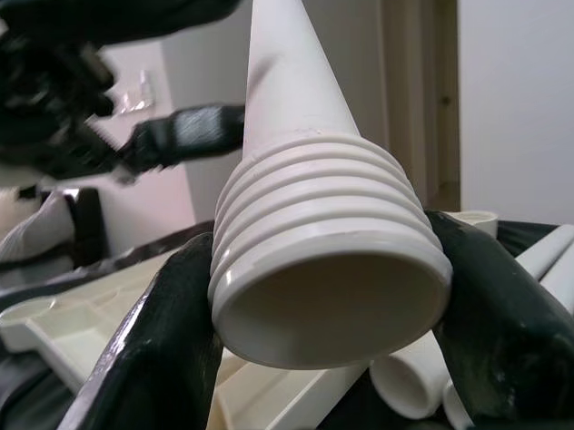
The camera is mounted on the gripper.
Along the camera's viewing axis, point column 296, row 354 is 8 centimetres out.
Along the camera's viewing axis, point column 351, row 204 is 6 centimetres out.
Along the camera's viewing axis, point column 497, row 264 is 6 centimetres out.
Along the camera's viewing axis, point column 458, row 380 is 7 centimetres out.
Along the camera's viewing axis, point column 54, row 344 is 33 centimetres out.
Along the camera's viewing axis, point column 436, row 306 is 7 centimetres out.
The distance from the camera to point column 378, row 190 is 6 centimetres.
